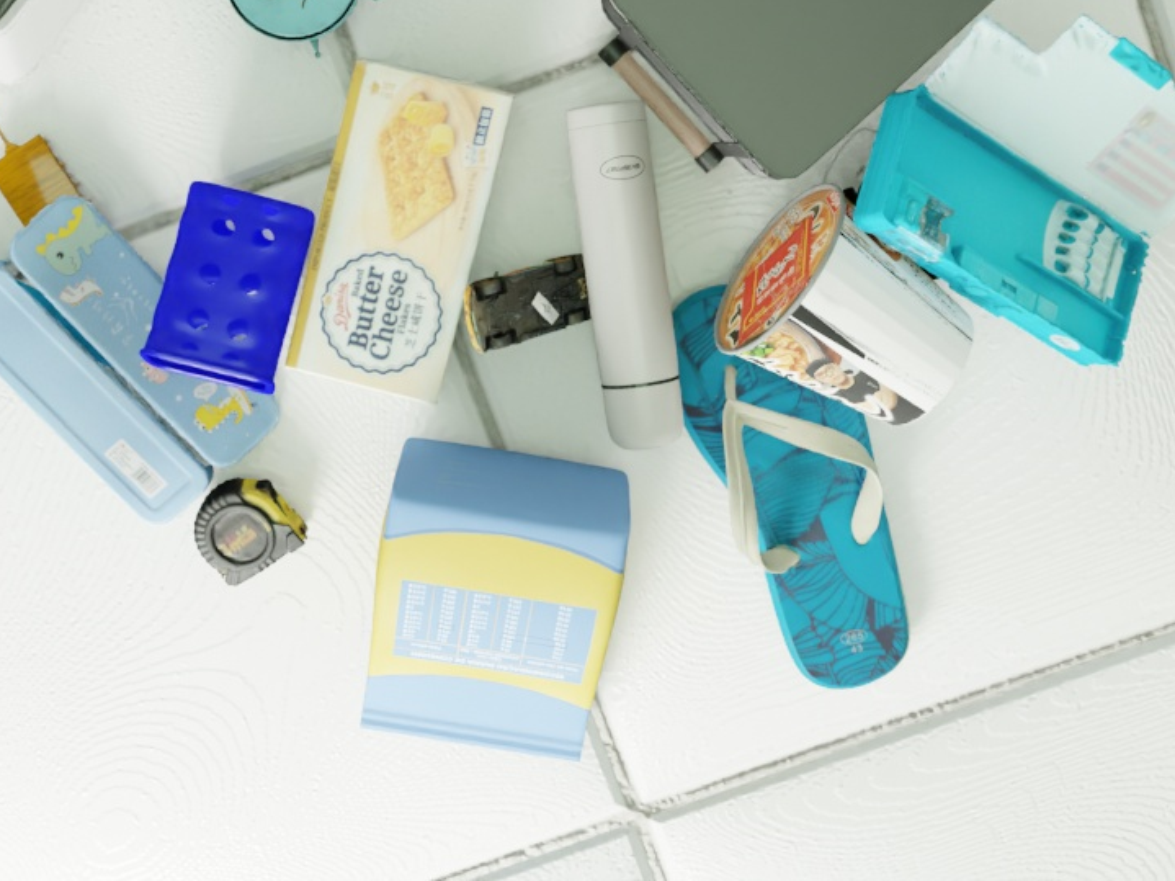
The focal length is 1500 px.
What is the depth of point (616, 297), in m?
0.947
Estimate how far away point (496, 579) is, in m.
0.937
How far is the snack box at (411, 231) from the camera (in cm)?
97.5
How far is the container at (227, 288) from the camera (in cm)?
95.2
